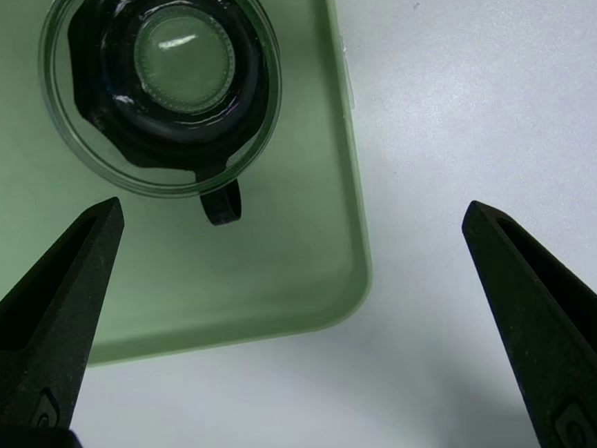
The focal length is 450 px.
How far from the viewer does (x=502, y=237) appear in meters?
0.103

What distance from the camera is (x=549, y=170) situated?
0.217 m

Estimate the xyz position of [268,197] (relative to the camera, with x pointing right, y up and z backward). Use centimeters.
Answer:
(-1.5, 1.2, -21.4)

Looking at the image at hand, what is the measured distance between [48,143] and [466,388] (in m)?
0.276

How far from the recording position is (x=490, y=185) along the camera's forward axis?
8.63 inches

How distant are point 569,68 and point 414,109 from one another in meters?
0.062

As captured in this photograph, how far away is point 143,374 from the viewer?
271mm

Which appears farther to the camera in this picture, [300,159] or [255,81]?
[300,159]

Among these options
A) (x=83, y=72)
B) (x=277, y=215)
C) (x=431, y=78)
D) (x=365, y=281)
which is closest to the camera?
(x=83, y=72)

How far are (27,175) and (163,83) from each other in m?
0.083

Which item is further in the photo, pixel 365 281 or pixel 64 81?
pixel 365 281

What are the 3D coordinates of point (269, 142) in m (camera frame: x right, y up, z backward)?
(-0.013, 0.036, -0.201)

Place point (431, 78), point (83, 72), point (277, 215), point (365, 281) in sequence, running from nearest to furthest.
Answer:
point (83, 72)
point (431, 78)
point (277, 215)
point (365, 281)

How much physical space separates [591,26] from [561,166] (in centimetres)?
5.8

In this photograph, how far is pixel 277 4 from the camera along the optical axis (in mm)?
174

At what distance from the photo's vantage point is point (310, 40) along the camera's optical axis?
18.1 centimetres

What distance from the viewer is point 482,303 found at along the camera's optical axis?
255mm

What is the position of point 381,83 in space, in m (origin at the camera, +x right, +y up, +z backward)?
(0.034, 0.059, -0.193)

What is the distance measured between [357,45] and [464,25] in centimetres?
4.2

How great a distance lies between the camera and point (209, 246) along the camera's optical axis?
0.740 feet

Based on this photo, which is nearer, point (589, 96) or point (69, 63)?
point (69, 63)

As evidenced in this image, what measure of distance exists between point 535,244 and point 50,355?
9.9 centimetres

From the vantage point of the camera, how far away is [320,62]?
186 millimetres
